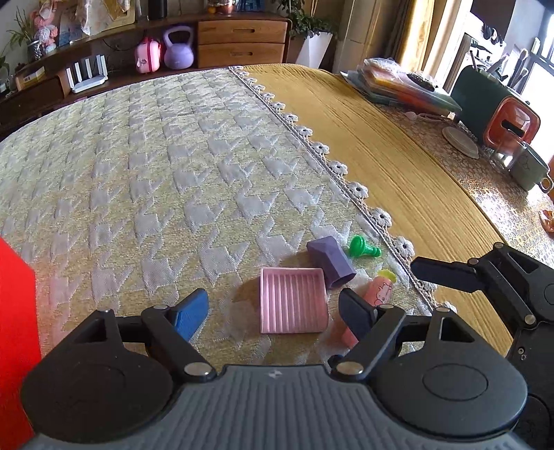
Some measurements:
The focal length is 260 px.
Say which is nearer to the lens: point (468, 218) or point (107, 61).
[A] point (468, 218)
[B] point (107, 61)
A
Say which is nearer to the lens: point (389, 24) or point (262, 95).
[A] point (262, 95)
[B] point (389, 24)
A
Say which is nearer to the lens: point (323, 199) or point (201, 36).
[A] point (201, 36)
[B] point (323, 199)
B
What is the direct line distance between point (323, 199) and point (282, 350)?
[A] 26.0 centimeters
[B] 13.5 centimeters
B
